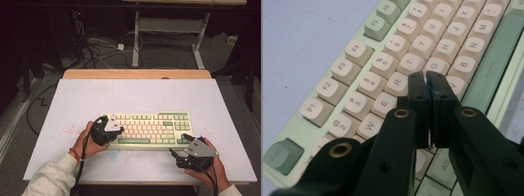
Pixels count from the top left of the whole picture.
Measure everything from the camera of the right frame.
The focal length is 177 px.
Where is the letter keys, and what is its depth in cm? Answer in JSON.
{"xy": [412, 61], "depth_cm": 13.7}
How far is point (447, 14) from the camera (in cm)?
14.9
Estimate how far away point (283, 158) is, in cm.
11.8
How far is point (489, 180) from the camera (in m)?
0.050
